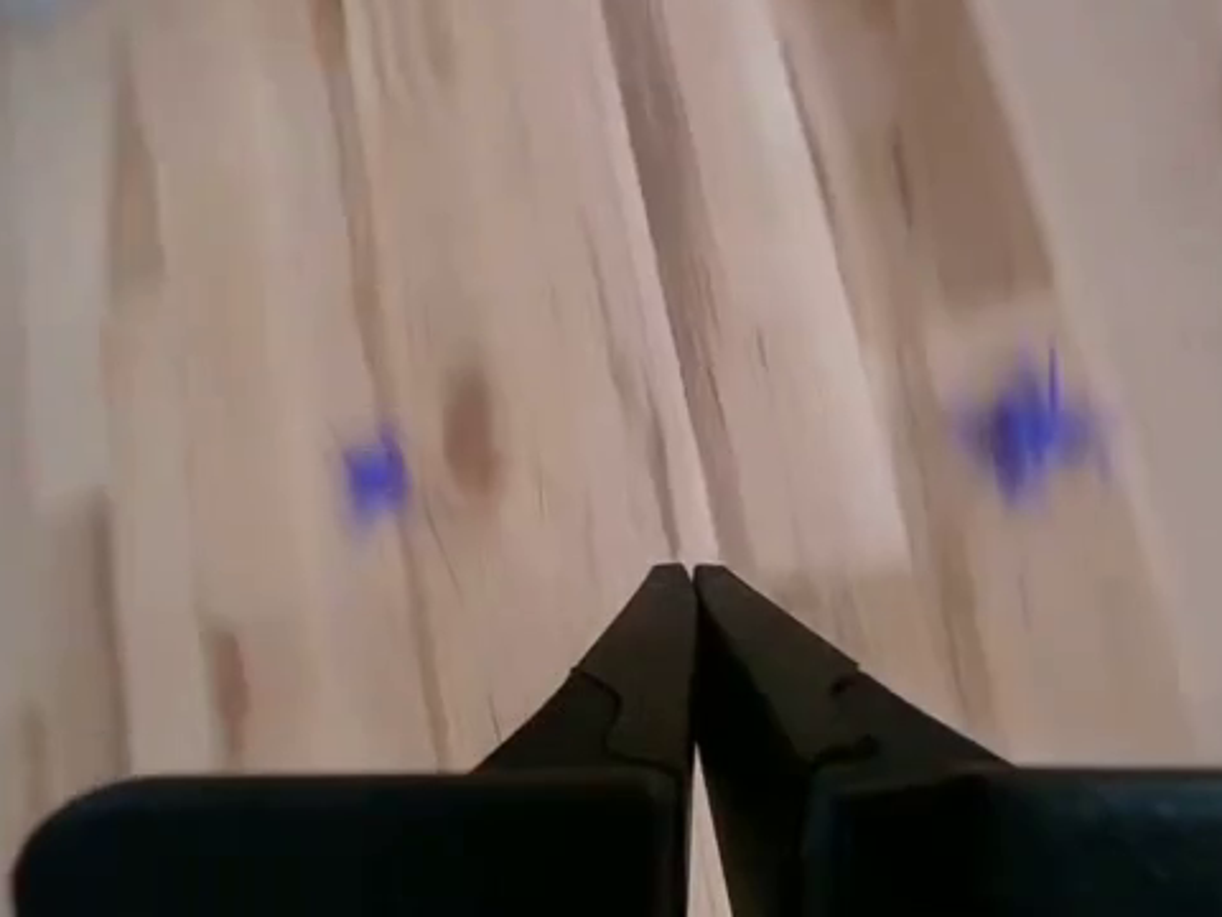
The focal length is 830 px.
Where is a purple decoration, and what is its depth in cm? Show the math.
Location: (1032, 431)
Edges: (980, 457), (1070, 403)
Span in the image = √((1070 − 980)² + (457 − 403)²) = 105 px
Real span ≈ 2.1 cm
Distance from the camera = focal length × real span / span in the image = 830 × 2.1 / 105 = 16.6 cm
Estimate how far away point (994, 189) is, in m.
0.18
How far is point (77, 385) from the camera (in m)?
0.31
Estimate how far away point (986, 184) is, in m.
0.18
